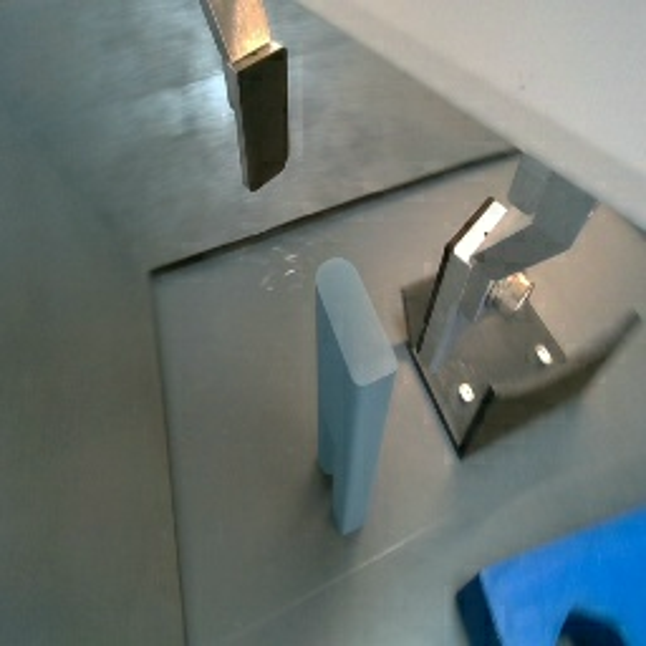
Between point <616, 392> and point <296, 531>, the lens is nearest to point <296, 531>.
The distance from the camera to point <314, 331> comes out to 35.3 cm.
The segment joining point <475, 503> and point <346, 248> has a length of 21.1 cm.
The depth of point <346, 248> is 40.0 cm.
